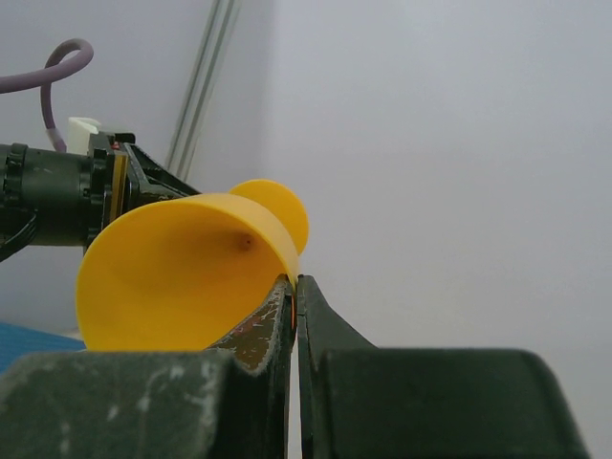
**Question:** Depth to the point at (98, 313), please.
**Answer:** 0.142 m

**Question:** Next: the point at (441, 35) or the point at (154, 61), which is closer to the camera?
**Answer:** the point at (441, 35)

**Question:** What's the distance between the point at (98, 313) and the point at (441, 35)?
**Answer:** 0.445 m

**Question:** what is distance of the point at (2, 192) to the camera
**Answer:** 0.188 m

